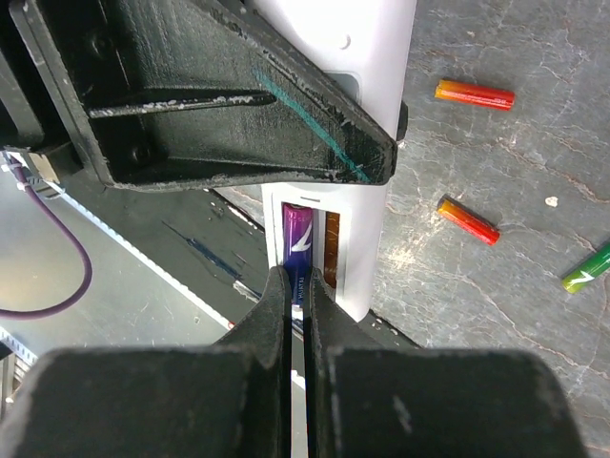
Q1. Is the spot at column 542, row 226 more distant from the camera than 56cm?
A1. nope

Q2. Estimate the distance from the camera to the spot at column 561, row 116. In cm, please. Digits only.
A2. 21.0

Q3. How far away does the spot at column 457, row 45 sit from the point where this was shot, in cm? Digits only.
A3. 21.5

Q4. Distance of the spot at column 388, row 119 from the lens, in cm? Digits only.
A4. 10.2

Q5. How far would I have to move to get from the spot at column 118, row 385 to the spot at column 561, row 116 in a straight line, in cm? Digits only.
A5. 25.3

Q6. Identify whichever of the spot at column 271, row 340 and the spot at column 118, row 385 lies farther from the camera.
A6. spot at column 271, row 340

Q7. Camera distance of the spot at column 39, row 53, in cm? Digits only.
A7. 8.8

